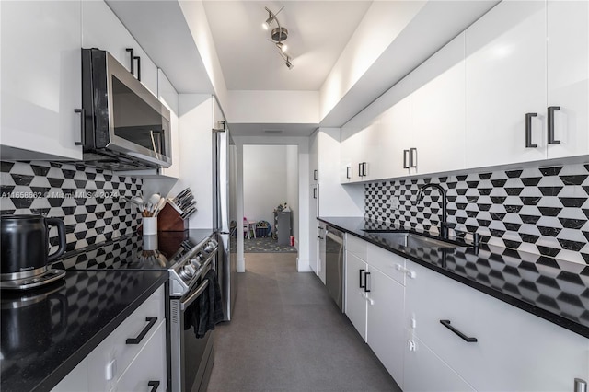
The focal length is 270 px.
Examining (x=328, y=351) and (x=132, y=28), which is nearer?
(x=132, y=28)

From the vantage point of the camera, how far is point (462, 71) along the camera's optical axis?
4.77ft

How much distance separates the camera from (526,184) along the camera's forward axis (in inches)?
55.1

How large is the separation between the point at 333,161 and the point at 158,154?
2.47m

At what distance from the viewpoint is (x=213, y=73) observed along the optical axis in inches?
91.5

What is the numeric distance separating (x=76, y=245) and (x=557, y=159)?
230 cm

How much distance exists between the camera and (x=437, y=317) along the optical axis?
1206mm

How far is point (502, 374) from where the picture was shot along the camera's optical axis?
0.88m

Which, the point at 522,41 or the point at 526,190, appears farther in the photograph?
the point at 526,190

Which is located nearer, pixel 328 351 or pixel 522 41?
pixel 522 41

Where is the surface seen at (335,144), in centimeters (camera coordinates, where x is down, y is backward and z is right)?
(-72, -371, 56)

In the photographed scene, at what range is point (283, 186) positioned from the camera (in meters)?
7.62

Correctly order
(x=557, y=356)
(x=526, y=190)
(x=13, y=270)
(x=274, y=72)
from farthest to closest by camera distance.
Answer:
(x=274, y=72), (x=526, y=190), (x=13, y=270), (x=557, y=356)

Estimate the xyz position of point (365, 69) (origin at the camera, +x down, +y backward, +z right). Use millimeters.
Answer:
(-928, -1978, 523)

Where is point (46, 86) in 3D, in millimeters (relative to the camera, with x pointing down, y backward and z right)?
(-352, -862, -793)

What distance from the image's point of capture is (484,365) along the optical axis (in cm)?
94

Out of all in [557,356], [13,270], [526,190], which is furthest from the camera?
[526,190]

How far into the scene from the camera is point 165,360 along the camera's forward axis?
1113mm

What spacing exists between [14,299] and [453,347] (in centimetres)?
153

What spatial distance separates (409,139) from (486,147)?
70cm

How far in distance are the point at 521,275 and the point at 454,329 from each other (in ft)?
1.07

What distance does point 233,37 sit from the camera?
2.29 m

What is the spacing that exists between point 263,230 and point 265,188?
1.20m
